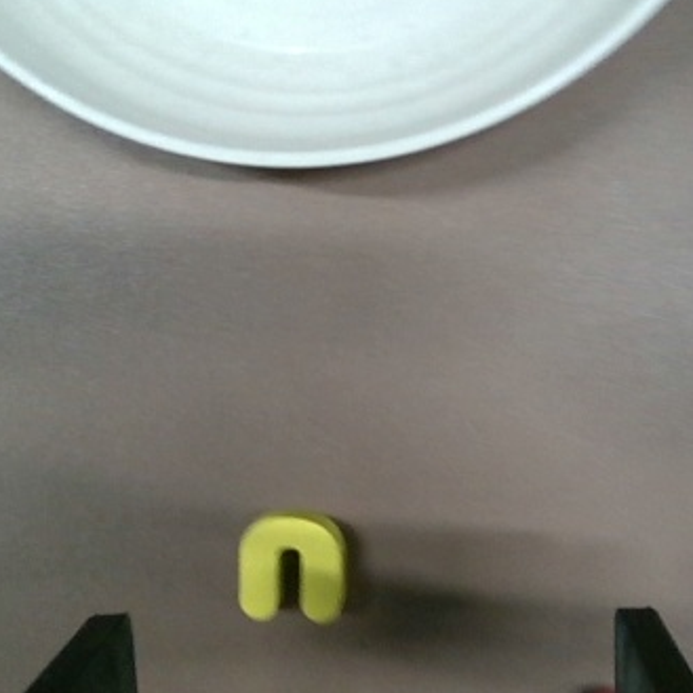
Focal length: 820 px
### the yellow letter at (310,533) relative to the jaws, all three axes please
1.7 centimetres to the left, 0.8 centimetres up, 2.7 centimetres forward

